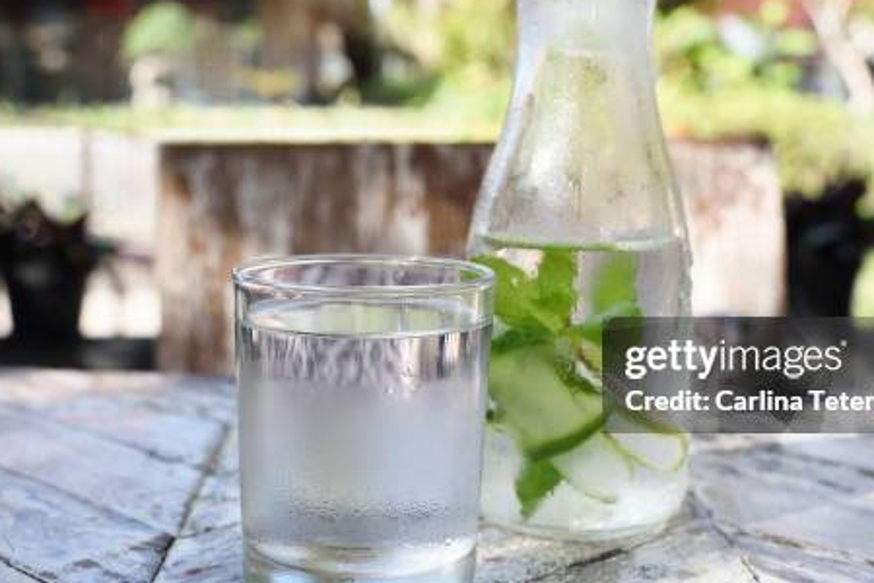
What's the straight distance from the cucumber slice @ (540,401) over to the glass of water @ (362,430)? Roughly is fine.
Around 8 cm.
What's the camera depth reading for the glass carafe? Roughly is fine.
Around 62 cm.
